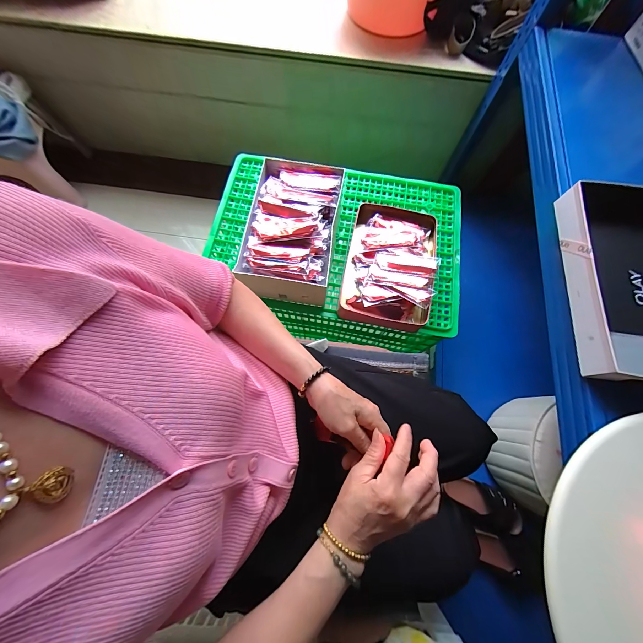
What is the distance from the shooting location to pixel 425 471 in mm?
284

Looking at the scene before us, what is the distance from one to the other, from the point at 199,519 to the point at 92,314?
0.165 metres

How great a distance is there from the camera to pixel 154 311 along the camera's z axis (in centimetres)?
22.4

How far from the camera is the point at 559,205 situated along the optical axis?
1.526ft

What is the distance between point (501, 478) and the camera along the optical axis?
0.762 meters

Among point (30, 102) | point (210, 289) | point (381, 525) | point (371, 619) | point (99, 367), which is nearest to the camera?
point (99, 367)

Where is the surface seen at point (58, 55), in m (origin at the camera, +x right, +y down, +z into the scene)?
(-0.985, -0.995, 1.040)

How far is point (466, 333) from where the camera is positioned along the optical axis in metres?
1.018

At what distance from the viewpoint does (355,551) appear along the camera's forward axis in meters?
0.275

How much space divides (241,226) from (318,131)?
681mm

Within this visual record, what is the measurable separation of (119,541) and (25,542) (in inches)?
1.76

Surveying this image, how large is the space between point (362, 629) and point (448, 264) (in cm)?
73.5

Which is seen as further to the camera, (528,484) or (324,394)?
(528,484)

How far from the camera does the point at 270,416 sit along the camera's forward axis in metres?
0.312

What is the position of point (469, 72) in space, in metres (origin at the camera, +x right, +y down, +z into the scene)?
(0.435, -0.729, 0.815)

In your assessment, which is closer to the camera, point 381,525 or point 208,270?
point 381,525

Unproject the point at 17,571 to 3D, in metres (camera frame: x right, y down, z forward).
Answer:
(-0.156, 0.129, 0.143)

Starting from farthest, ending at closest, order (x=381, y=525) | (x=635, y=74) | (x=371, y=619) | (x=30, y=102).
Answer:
(x=30, y=102) → (x=635, y=74) → (x=371, y=619) → (x=381, y=525)

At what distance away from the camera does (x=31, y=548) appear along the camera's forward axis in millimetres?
150

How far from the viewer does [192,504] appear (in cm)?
20.4

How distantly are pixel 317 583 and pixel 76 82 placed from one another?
1.767 m

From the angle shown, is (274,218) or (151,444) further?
(274,218)

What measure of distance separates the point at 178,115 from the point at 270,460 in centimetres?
143.1
